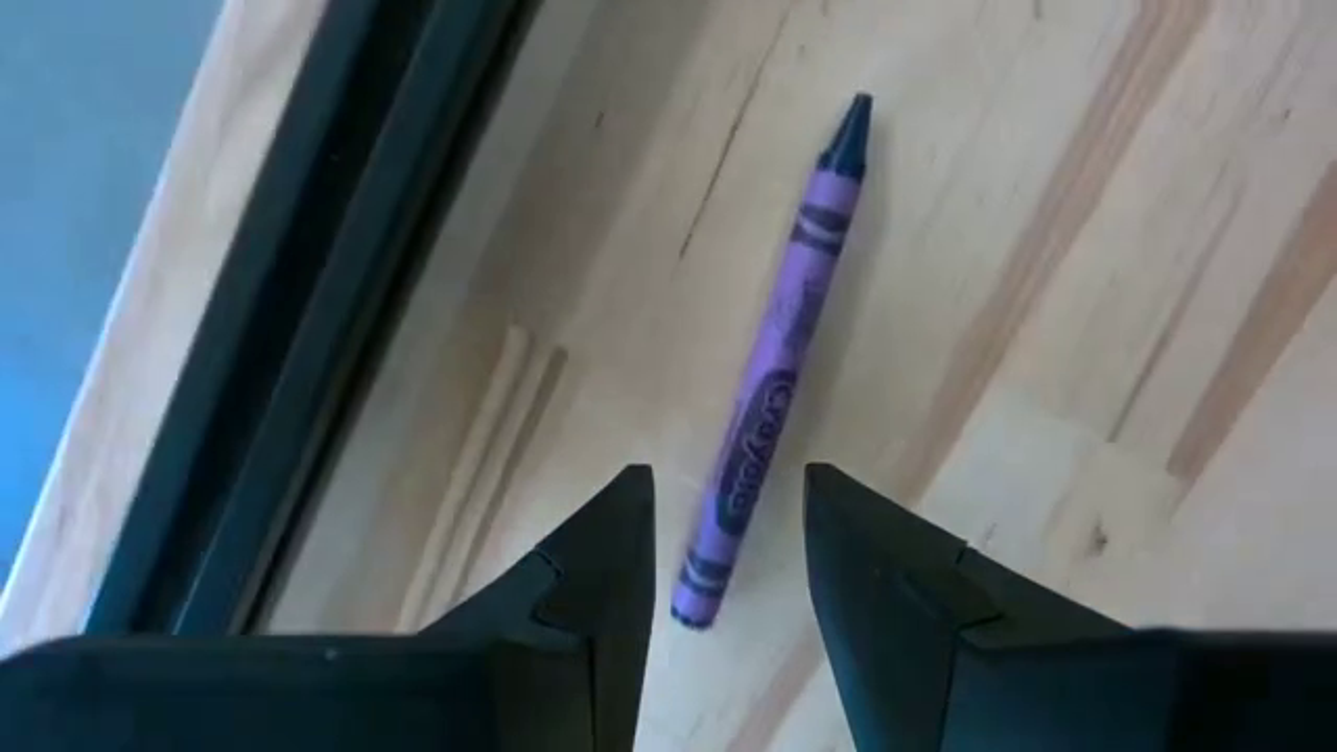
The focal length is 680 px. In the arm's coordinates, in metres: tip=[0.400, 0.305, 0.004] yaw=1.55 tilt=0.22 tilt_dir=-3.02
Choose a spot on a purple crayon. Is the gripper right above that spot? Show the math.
Purple crayon: at (763, 397)
Where the gripper would land: (733, 490)
Gap right in the image ≈ 0.005 m
Gap up in the image ≈ 0.015 m
Image right, in the arm's axes = (cos(yaw), sin(yaw)) = (cos(1.55), sin(1.55)) = (0.021, 1.000)
Image up, in the arm's axes = (-sin(yaw), cos(yaw)) = (-1.000, 0.021)
Move = gap right * image right + gap up * image up = 0.005 * (0.021, 1.000) + 0.015 * (-1.000, 0.021) = (-0.015, 0.005) m
Target = tip + move = (0.400, 0.305) + (-0.015, 0.005) = (0.385, 0.310) m
Length of the move = sqrt((-0.015)^2 + 0.005^2) = 0.016 m
Lined up (within 0.02 m)? 0.016 < 0.02, so yes
